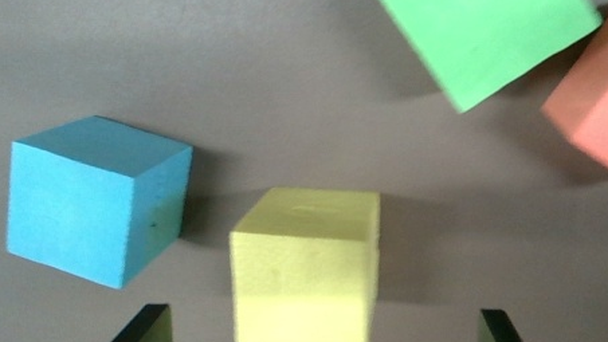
- right or left: where does the yellow cube at [305, 247] have to go to get to the light-blue cube at [99, 184]?
- Left
- Is the light-blue cube at [99, 184] narrow enough for fingers limited to a 5 cm opening? (Y/N)
- N
- As seen in the frame, should the yellow cube at [305, 247] be carried up or down to reach the light-blue cube at [99, 184]?
- Up
